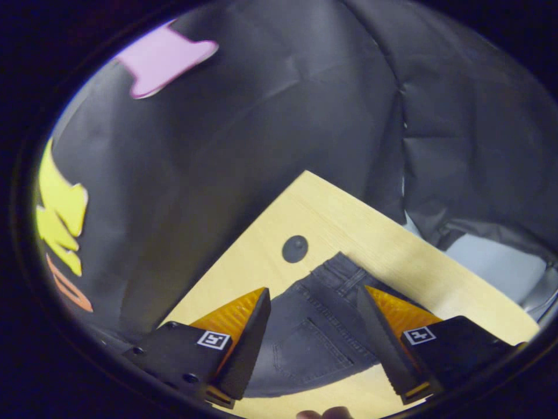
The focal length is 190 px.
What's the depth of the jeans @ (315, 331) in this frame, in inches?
7.9
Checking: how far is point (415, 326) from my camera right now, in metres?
0.059
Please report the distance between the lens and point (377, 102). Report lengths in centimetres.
37.8
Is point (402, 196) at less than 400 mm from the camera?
No
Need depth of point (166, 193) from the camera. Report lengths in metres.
0.328
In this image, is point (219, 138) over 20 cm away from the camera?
Yes
